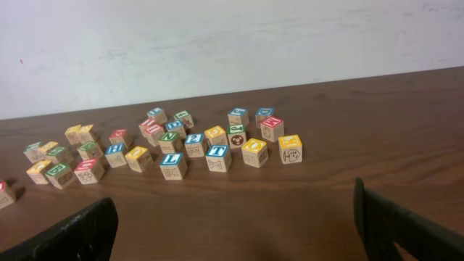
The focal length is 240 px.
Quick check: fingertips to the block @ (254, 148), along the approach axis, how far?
0.241m
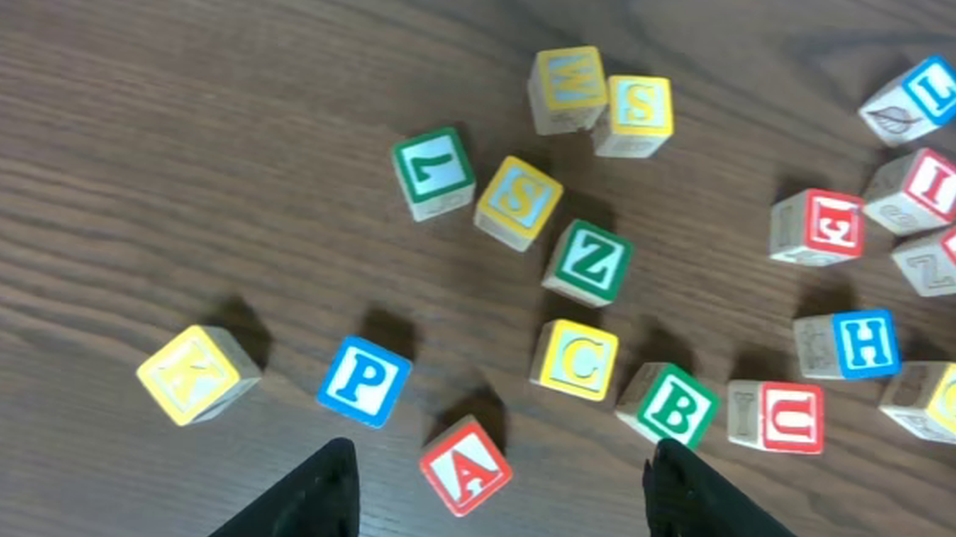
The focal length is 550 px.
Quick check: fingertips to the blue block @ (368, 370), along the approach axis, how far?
0.119m
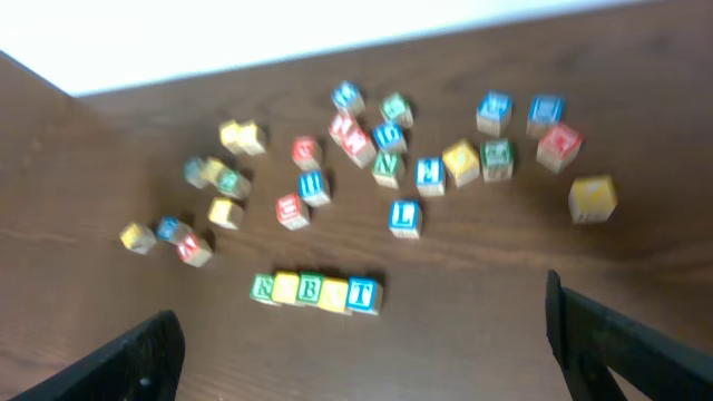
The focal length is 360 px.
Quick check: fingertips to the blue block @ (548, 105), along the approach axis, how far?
0.332m
